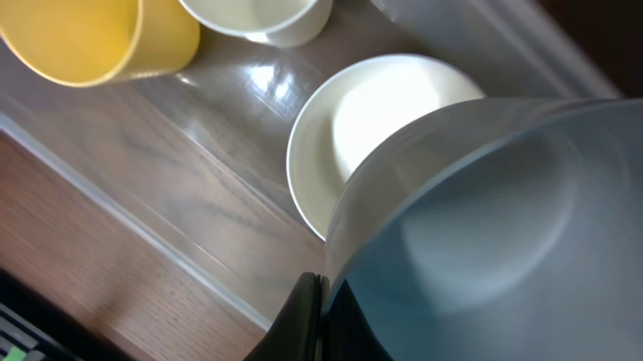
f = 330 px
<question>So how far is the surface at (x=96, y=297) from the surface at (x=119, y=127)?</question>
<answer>roughly 16.4 cm</answer>
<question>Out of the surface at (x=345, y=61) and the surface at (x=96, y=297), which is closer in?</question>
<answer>The surface at (x=345, y=61), I think.</answer>
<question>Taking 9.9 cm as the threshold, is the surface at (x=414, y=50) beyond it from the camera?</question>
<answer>yes</answer>
